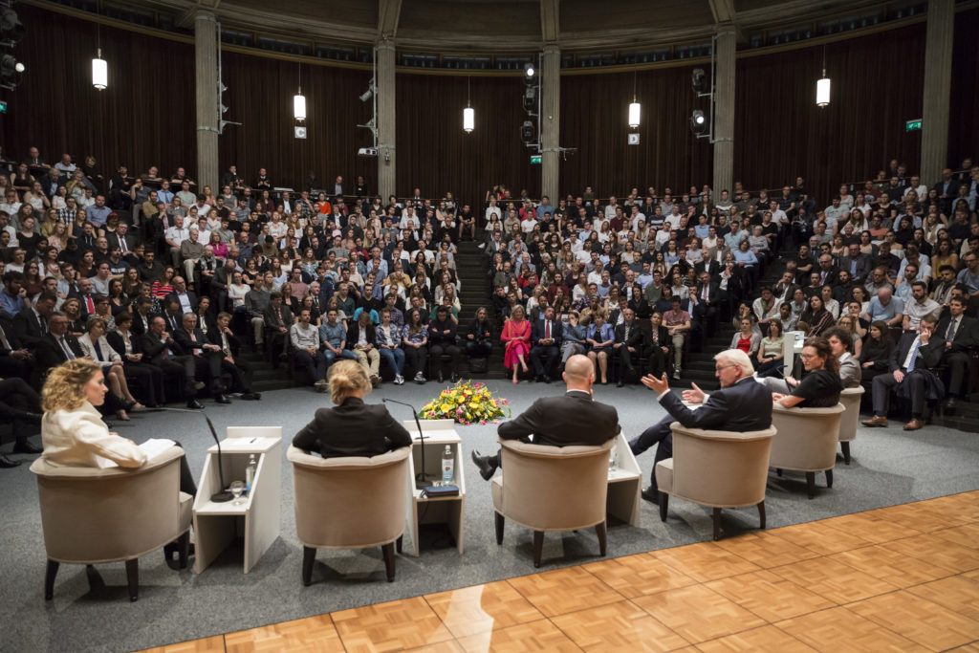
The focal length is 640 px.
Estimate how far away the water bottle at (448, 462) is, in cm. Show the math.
Endpoints: (447, 444), (447, 484)
Actual size ~ 23.2 cm
Size in pixels = 484 - 444 = 40 px
Depth = focal length * actual size / size in pixels = 640 * 23.2 / 40 = 371.2 cm
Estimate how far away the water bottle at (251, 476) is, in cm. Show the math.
Endpoints: (254, 453), (246, 493)
Actual size ~ 21.5 cm
Size in pixels = sqrt((254 - 246)**2 + (493 - 453)**2) = 41 px
Depth = focal length * actual size / size in pixels = 640 * 21.5 / 41 = 335.6 cm
